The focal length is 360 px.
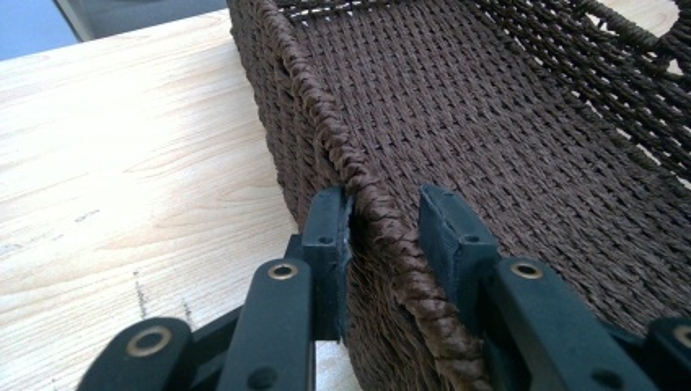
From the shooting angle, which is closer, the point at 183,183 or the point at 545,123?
the point at 183,183

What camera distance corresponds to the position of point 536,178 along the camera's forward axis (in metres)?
0.233

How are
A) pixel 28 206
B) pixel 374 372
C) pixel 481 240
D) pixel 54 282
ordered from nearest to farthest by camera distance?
pixel 481 240 → pixel 374 372 → pixel 54 282 → pixel 28 206

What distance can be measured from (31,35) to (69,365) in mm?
1392

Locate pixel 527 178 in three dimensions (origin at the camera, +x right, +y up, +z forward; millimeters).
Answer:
(119, 11, 232)

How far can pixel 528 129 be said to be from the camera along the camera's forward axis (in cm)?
25.8

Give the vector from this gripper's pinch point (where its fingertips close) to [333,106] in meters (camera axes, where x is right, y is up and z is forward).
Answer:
(-0.014, 0.037, 0.005)

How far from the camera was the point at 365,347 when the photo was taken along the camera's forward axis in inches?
5.26

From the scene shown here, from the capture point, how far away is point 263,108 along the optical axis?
0.815ft

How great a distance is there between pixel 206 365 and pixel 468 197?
0.189 metres

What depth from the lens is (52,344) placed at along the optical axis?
179 mm

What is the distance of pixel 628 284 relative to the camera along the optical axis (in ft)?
0.630

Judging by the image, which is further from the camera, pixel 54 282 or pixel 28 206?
pixel 28 206

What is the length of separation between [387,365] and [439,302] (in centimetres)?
4.3

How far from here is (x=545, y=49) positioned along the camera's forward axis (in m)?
0.298

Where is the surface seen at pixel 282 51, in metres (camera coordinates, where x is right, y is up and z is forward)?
(-0.028, 0.064, 0.156)

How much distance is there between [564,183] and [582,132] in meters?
0.056

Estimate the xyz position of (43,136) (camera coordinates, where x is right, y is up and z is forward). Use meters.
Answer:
(-0.227, 0.045, 0.263)

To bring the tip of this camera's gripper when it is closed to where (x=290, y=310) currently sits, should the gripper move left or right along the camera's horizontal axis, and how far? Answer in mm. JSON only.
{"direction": "left", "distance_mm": 19}

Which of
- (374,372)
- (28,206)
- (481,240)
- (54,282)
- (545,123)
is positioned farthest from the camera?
(545,123)

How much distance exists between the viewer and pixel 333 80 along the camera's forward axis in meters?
0.277

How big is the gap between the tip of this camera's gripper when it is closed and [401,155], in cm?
12.9

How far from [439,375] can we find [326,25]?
31.6cm

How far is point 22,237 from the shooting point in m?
0.214

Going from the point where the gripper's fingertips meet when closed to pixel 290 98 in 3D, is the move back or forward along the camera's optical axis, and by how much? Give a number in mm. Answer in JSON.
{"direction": "forward", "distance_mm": 53}

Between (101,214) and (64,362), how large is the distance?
0.291 ft

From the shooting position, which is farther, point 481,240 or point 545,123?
point 545,123
